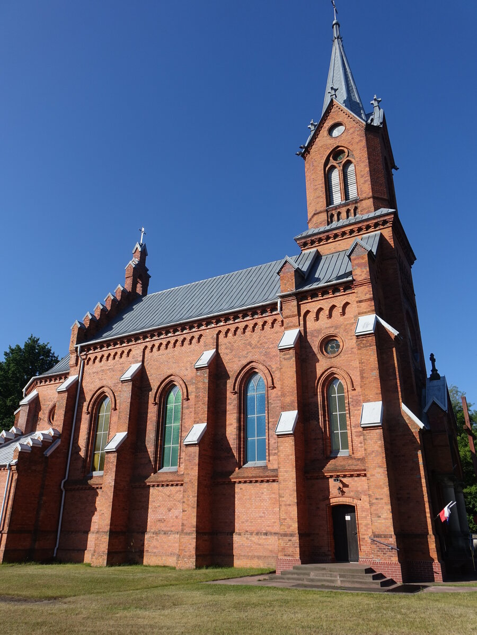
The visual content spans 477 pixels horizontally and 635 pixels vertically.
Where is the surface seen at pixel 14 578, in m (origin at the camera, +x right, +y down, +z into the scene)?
(-7.64, 8.92, 16.36)

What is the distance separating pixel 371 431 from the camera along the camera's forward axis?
16781 millimetres

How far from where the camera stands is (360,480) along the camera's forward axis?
57.1ft

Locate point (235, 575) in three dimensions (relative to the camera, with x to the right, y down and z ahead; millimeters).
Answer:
(-99, 8830, 16359)

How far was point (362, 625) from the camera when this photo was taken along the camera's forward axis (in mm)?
8797

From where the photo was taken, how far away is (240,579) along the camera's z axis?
51.7 feet

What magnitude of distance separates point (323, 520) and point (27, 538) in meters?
14.6

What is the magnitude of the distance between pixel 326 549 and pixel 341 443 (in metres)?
3.81

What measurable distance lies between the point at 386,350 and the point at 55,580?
14081mm

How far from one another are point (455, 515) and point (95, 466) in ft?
57.2

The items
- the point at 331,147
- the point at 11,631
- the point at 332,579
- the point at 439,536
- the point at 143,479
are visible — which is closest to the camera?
the point at 11,631

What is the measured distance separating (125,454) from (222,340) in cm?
722

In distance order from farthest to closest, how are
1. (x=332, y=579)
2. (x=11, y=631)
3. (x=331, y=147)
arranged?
(x=331, y=147) → (x=332, y=579) → (x=11, y=631)

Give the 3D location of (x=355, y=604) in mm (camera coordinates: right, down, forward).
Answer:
(2671, 6558, 10961)

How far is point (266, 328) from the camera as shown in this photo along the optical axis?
864 inches

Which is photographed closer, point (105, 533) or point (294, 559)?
point (294, 559)

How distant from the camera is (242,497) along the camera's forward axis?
1966cm

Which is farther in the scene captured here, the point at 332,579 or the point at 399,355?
the point at 399,355

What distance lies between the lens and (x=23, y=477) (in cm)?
2348

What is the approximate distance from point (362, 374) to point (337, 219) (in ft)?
33.9

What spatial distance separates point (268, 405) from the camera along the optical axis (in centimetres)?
2070

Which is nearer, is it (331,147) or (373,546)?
(373,546)

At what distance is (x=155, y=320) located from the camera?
27.0m
